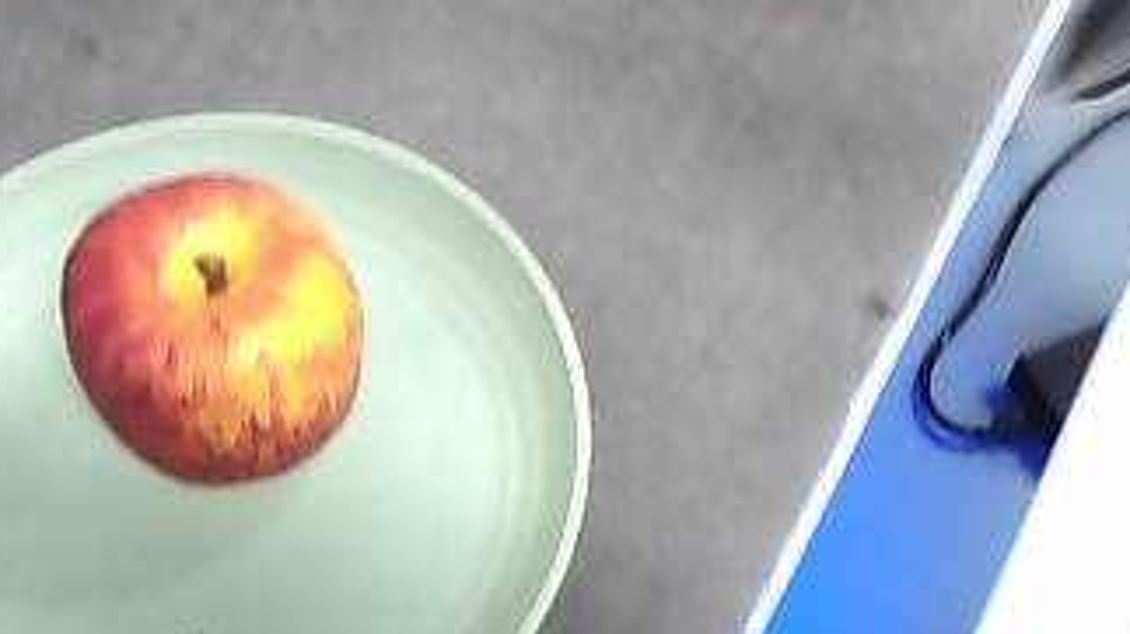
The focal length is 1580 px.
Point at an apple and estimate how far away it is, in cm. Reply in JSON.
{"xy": [211, 309], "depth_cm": 32.7}
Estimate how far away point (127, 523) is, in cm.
41.6
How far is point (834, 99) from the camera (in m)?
0.473
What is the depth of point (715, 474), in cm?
42.6
